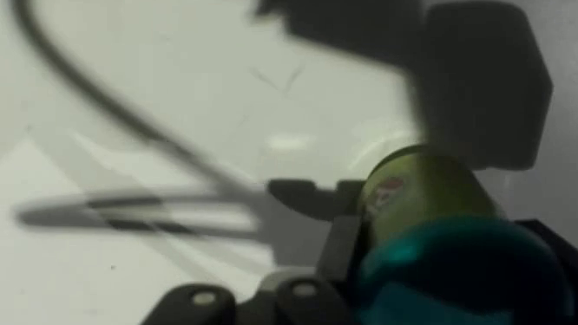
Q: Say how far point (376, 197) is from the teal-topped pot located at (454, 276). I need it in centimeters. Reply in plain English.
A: About 4.0 centimeters.
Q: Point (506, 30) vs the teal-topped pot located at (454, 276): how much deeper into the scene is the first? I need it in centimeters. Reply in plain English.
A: 3.8 centimeters behind.
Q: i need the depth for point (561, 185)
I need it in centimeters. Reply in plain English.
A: I'd say 18.8 centimeters.
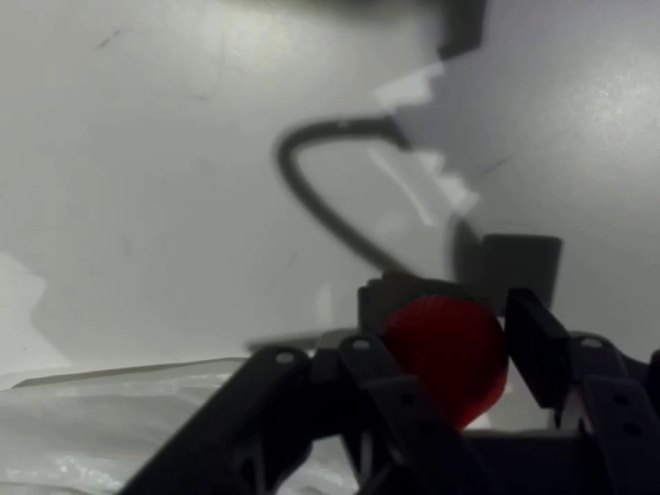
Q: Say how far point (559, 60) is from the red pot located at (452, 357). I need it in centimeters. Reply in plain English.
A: About 9.6 centimeters.
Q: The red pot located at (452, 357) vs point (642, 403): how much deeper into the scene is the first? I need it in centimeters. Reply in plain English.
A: 5.9 centimeters behind.
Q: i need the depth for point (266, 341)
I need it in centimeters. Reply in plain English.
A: I'd say 20.6 centimeters.
